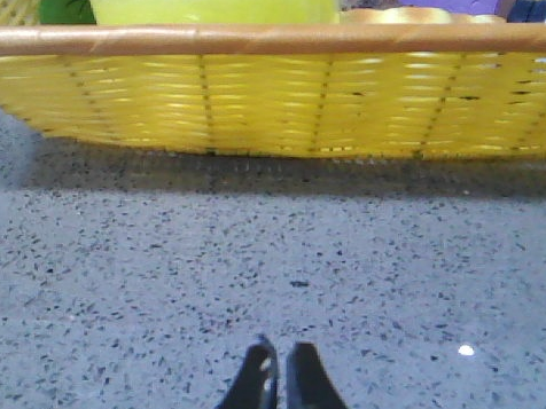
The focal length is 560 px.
Going 0.05 m along the direction the fingers point: short of the yellow basket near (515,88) still? Answer yes or no.
Yes
do i go right to grab the yellow basket? Answer yes or no.
Yes
In this camera frame, is the yellow basket above or below where the gripper is pointing, i.e. should it move up or down?
Up
